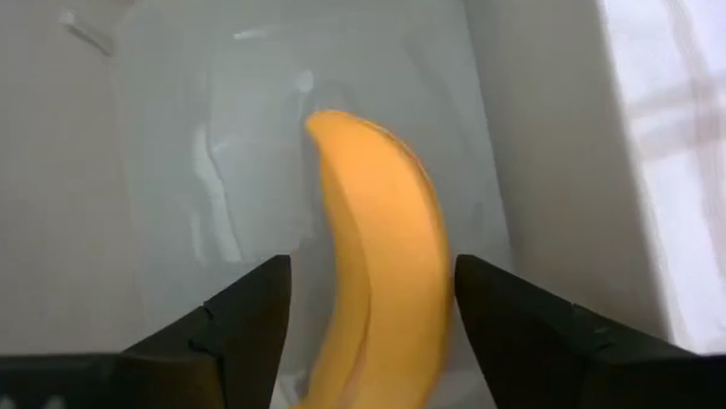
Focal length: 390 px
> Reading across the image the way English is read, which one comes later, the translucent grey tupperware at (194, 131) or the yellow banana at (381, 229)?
The yellow banana.
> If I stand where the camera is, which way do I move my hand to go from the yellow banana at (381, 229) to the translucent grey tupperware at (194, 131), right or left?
Left.
